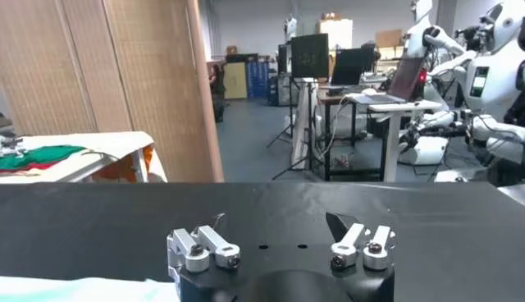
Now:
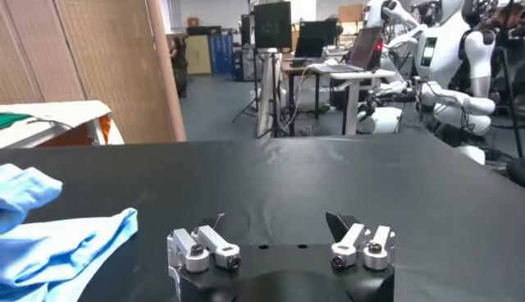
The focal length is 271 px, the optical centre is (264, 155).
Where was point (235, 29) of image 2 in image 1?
[272, 57]
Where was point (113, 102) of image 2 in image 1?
[156, 130]
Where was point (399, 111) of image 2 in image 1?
[445, 140]
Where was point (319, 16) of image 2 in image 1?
[355, 42]
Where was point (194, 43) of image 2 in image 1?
[231, 69]
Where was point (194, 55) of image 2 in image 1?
[232, 81]
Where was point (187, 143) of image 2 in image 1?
[225, 184]
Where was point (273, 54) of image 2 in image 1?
[310, 83]
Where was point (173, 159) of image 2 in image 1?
[211, 203]
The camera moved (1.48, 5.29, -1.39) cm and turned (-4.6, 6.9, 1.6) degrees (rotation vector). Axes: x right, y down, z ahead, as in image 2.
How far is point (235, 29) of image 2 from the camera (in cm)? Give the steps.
Match in image 1: (272, 57)
Lens distortion: small
Without the rotation = (272, 57) rotated by (4.6, -6.9, -1.6) degrees = (236, 31)
Parallax in y = 31 − 29 = 2 px, too small to triangulate
Depth by eye ≈ 632.7 cm
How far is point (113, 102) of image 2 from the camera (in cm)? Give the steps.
Match in image 1: (156, 130)
Lens distortion: small
Without the rotation = (156, 130) rotated by (4.6, -6.9, -1.6) degrees = (114, 109)
Parallax in y = 109 − 102 = 7 px, too small to triangulate
Depth by eye ≈ 183.2 cm
